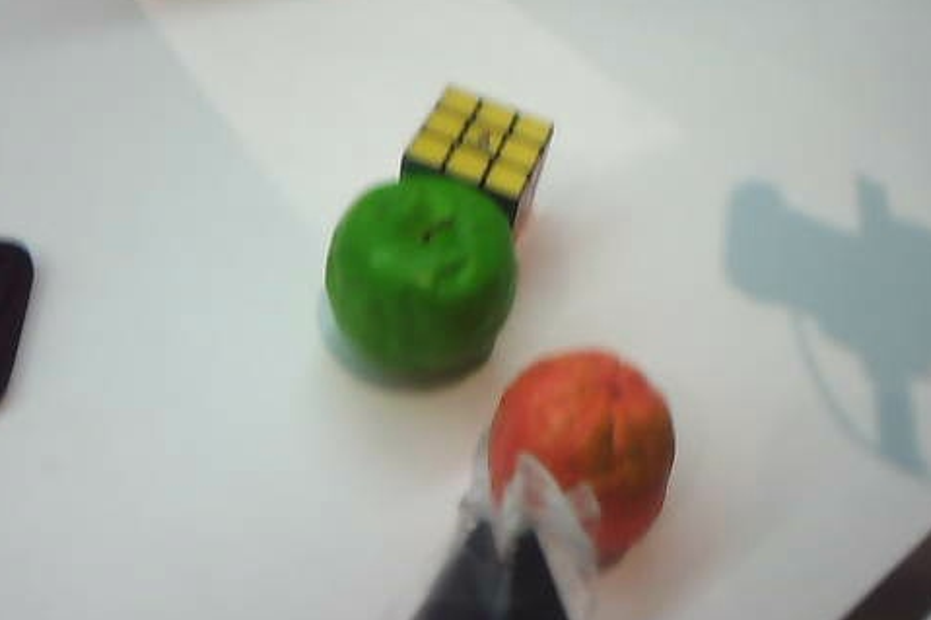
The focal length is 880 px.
In this wrist-camera shot, is the green apple to the right or the left of the fruit @ 580,411?
left
In image coordinates, must the fruit @ 580,411 move up or down to reach the green apple?
up
